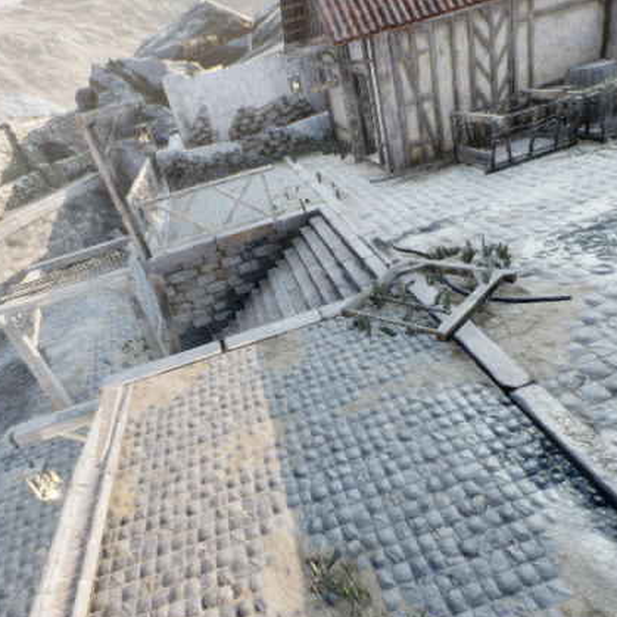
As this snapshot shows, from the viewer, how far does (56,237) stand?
20.5 m

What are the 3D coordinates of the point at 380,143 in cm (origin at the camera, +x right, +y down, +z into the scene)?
(173, -393, 1147)

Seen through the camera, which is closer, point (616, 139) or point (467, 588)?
point (467, 588)

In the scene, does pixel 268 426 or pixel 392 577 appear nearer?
pixel 392 577

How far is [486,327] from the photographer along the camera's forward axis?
17.4 ft

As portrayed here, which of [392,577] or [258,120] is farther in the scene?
[258,120]

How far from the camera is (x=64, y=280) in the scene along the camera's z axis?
36.9ft

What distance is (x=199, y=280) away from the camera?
10.8 meters

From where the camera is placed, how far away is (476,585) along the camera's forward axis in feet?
9.79

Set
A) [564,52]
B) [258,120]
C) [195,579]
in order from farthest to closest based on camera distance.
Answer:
[258,120] → [564,52] → [195,579]

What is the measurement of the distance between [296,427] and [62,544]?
2.28 meters

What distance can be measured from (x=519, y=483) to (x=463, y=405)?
3.14 feet

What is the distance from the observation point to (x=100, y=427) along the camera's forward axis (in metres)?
5.44

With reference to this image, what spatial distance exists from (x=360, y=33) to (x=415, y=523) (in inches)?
370

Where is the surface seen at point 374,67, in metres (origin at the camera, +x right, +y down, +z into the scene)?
(1.42, -5.14, 10.32)

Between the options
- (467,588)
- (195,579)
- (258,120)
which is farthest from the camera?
(258,120)

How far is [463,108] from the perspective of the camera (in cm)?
1083

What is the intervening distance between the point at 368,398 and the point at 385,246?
3.57m

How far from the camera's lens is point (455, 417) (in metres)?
4.28

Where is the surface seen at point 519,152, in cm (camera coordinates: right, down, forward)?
(444, -326, 1005)

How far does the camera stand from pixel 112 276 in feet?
34.9

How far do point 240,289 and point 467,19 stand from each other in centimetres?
747

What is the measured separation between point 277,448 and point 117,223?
21445 mm
